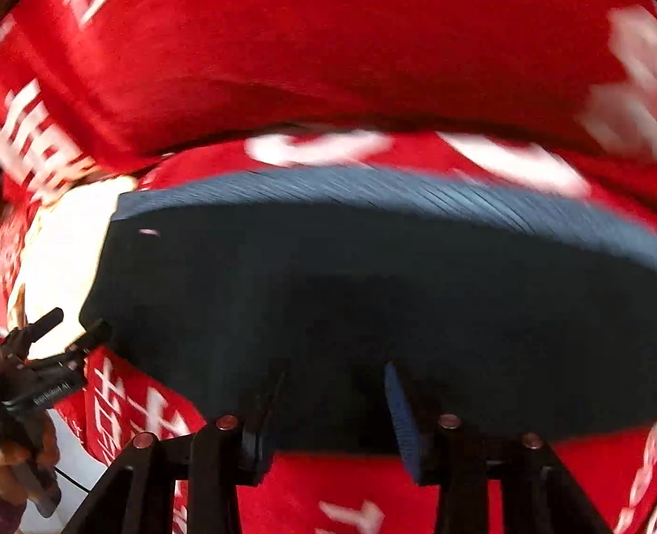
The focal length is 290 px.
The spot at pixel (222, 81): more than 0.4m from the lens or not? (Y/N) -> N.
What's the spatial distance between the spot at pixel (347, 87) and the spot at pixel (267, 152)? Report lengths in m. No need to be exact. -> 0.11
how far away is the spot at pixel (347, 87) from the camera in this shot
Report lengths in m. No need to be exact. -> 0.17
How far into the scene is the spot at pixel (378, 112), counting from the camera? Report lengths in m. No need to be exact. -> 0.19
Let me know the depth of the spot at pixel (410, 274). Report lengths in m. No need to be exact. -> 0.17
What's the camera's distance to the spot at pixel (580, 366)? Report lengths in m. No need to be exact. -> 0.12
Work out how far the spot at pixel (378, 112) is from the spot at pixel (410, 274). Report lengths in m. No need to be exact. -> 0.12
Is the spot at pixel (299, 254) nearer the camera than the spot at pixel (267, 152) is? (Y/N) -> Y.
